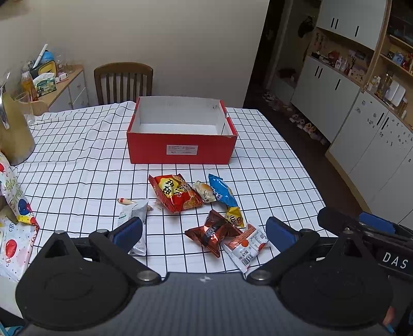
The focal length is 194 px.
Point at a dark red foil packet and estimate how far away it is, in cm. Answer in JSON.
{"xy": [213, 231], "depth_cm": 35.4}
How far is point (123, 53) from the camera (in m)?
1.062
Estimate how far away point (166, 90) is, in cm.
137.3
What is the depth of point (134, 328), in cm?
3.5
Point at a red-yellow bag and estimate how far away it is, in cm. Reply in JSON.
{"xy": [175, 193], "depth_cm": 41.6}
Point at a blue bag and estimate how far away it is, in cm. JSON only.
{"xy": [222, 191], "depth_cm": 44.6}
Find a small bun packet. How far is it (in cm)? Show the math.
Location: (205, 191)
Edges: (196, 181), (213, 201)
Size in pixels = sqrt((213 - 196)^2 + (201 - 181)^2) = 26 px
Actual size: about 6.5 cm
Distance = focal length * actual size / size in pixels = 194 * 6.5 / 26 = 48.5 cm
